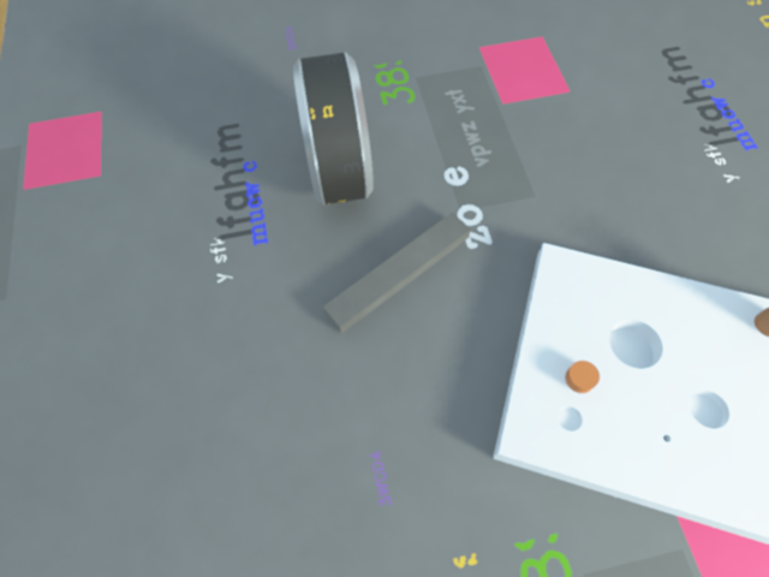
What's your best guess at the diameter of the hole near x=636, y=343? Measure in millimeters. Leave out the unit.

29

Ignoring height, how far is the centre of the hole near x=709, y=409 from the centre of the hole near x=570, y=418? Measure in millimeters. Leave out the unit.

72

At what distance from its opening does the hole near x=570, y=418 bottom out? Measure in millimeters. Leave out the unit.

4

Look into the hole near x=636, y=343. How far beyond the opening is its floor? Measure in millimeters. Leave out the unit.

13

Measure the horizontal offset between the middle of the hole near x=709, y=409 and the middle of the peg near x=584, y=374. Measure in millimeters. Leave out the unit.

66

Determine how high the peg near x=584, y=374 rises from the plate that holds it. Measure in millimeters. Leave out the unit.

8

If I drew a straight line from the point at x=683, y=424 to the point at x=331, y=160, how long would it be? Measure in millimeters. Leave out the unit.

228

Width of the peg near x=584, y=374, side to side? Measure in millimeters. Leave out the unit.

16

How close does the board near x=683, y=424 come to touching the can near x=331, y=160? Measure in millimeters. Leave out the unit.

107

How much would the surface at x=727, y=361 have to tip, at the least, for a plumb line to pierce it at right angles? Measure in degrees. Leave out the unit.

0

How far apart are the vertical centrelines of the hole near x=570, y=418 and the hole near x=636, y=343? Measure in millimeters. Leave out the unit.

58

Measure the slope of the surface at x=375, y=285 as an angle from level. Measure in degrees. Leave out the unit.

0

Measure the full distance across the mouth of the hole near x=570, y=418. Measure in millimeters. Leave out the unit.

13

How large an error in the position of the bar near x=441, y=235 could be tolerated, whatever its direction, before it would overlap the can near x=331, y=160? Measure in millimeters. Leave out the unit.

38

